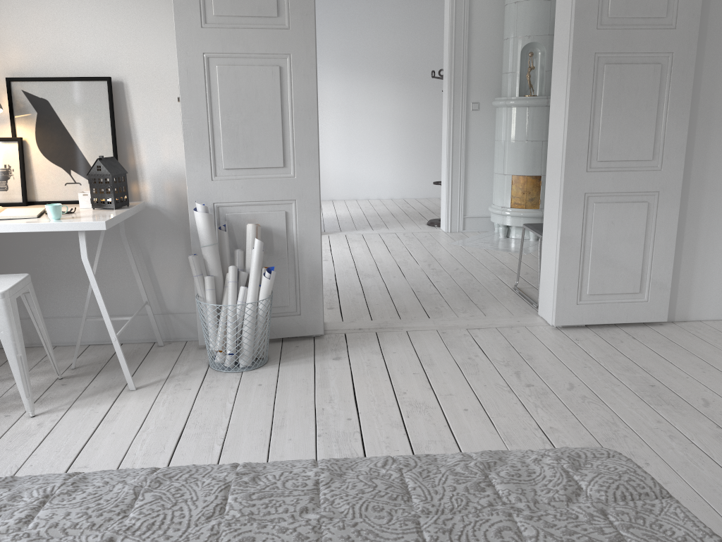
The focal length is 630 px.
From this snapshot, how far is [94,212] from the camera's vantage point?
2.84m

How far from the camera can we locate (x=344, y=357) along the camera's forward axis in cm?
318

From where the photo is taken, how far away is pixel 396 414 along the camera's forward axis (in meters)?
2.56

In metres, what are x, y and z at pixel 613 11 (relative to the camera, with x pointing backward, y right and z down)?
(-3.16, 1.27, -1.30)

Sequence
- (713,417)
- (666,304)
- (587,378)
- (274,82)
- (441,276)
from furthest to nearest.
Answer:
(441,276) → (666,304) → (274,82) → (587,378) → (713,417)

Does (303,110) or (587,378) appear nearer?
(587,378)

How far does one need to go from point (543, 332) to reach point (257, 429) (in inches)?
70.5

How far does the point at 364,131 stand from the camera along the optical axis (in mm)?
8959

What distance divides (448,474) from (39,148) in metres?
2.83

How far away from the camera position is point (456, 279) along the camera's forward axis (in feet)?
15.2

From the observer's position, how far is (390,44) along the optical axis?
8712mm

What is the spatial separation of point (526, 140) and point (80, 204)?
4116 millimetres

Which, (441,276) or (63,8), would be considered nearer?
(63,8)

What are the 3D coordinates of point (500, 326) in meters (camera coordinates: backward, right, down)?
(-3.61, 0.80, 0.33)

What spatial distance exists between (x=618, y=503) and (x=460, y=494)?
24 centimetres

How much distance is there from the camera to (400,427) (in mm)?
2460

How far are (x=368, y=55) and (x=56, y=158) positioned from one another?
6327 millimetres

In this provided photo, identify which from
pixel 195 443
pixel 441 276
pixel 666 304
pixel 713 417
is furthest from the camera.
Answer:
pixel 441 276

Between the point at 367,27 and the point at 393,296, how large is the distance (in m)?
5.63

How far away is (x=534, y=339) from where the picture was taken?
3393 mm

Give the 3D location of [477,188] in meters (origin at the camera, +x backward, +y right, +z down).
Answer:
(-6.47, 1.21, -0.83)

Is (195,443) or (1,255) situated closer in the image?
(195,443)

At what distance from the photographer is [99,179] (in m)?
2.99
